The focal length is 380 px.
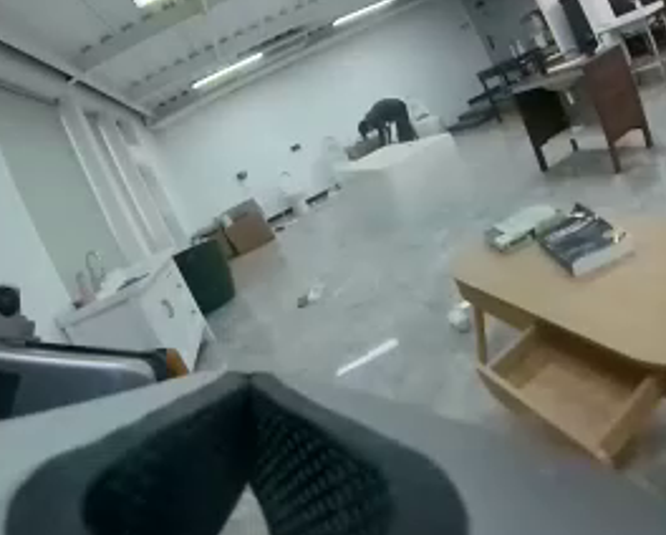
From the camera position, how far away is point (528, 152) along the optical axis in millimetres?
3696

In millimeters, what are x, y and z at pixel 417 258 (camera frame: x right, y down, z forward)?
(602, -55, 2775)

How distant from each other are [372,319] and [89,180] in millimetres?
2930

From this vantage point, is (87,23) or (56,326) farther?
(87,23)

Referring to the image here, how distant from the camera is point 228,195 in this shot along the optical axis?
5.04m

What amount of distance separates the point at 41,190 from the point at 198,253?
1.47 meters

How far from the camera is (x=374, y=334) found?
2135mm

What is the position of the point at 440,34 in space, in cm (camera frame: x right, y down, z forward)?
(172.4, -333.4, 499.7)

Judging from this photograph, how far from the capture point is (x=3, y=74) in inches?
74.55

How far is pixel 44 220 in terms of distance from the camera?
217.1 centimetres

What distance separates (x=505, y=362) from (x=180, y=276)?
92.95 inches

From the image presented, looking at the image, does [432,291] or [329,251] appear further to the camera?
[329,251]

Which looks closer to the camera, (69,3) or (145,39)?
(69,3)

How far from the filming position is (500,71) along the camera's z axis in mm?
4728

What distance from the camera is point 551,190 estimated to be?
2687 mm

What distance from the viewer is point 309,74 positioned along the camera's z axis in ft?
15.93

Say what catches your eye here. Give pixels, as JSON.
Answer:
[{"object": "table", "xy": [652, 281]}]

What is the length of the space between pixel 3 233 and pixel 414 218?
312.1 cm
